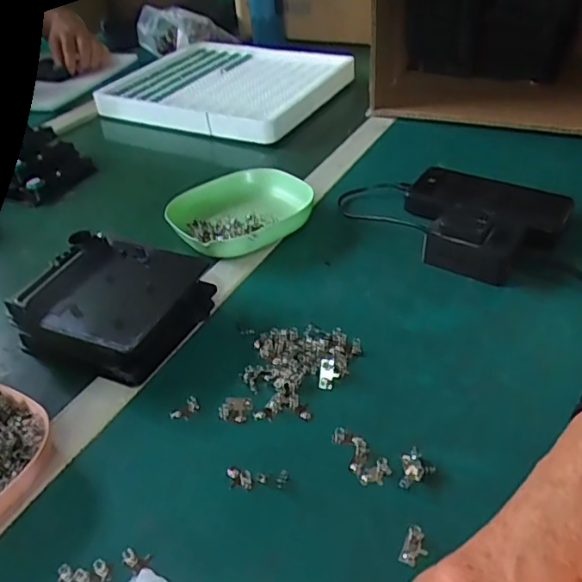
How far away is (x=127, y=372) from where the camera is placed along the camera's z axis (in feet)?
1.385

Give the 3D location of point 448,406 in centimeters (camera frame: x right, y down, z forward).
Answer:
(11.0, 8.1, 40.0)

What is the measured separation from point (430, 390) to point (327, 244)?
0.664ft

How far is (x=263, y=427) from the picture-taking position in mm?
399

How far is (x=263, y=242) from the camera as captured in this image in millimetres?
536

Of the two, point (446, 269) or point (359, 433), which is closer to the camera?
point (359, 433)

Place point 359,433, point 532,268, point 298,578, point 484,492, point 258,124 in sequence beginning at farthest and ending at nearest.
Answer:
point 258,124
point 532,268
point 359,433
point 484,492
point 298,578

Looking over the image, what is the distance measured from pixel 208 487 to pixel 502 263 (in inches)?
12.43

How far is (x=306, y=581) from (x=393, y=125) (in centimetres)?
61.5

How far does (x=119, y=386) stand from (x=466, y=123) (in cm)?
56.7

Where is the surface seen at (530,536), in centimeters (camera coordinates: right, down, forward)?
(10.4, 10.6, 24.7)

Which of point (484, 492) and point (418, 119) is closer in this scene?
point (484, 492)

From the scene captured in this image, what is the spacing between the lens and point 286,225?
21.53 inches

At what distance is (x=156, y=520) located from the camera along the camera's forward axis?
346 millimetres

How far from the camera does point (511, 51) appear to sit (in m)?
0.828

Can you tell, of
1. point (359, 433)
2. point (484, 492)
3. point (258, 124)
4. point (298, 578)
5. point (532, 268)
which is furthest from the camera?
point (258, 124)

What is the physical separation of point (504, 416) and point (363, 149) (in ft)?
1.435

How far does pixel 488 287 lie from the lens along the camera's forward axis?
0.506 metres

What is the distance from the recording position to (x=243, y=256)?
0.544 meters

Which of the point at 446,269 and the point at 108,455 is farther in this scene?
the point at 446,269

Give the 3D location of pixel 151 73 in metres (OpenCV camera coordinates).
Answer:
(-0.218, -0.341, 0.896)

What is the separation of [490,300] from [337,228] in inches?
6.62

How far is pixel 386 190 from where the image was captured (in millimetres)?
630
